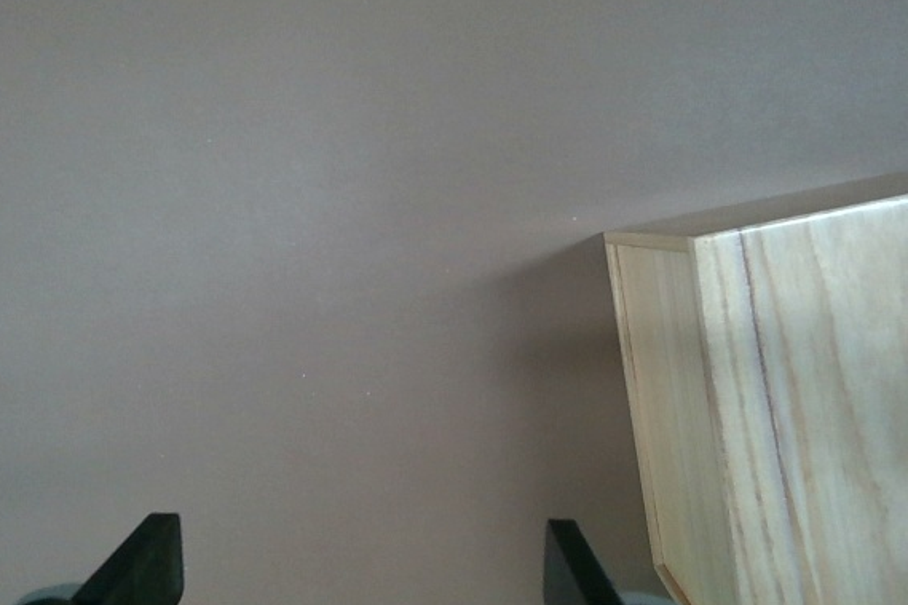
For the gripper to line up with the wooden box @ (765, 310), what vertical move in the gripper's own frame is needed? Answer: up by 2.0 in
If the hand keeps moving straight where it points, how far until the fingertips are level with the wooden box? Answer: 8.3 in
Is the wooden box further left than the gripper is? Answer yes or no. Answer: no
